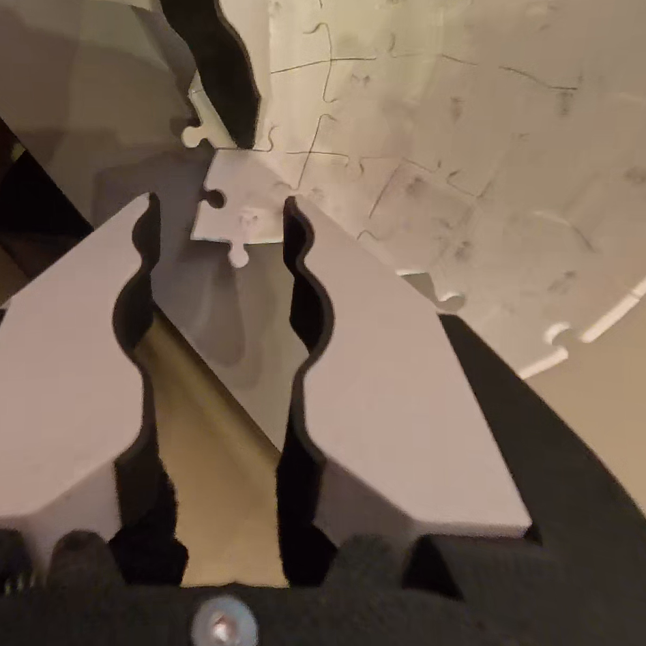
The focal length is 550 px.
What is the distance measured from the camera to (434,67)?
142mm

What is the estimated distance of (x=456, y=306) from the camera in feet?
0.46

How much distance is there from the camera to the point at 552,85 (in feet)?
0.42

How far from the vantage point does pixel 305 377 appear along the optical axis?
3.31 inches

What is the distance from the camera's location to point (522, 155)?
0.13 meters

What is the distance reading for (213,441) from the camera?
168mm

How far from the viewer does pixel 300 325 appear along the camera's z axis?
0.11 meters
